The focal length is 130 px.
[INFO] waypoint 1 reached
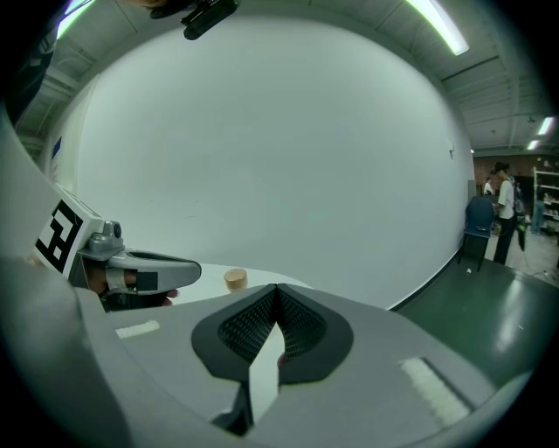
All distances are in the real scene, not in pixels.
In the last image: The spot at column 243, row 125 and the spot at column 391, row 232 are 818mm apart.
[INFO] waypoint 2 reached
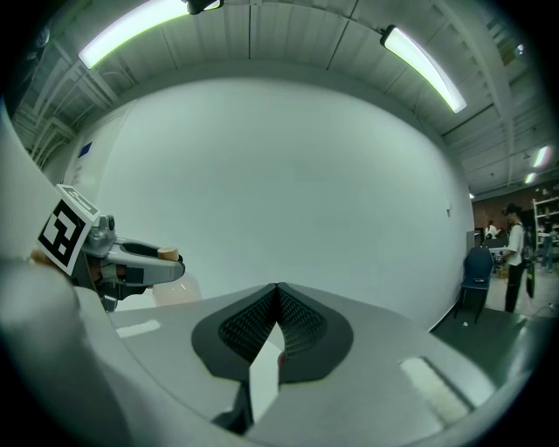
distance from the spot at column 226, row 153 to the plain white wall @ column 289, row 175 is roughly 318mm
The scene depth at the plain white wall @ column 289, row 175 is 573mm.
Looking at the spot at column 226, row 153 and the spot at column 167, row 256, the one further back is the spot at column 226, row 153.
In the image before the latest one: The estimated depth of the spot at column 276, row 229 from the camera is 467mm.
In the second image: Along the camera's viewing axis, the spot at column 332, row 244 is 558mm out.
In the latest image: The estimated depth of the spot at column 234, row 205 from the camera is 529mm.
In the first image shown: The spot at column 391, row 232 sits 558mm from the camera.
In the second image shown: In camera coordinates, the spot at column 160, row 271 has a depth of 124mm.
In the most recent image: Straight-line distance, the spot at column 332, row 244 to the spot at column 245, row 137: 649mm.
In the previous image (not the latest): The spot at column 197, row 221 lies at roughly 422mm from the camera.
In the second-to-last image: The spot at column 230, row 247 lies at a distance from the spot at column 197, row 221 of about 148mm.
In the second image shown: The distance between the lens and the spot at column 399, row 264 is 591mm.
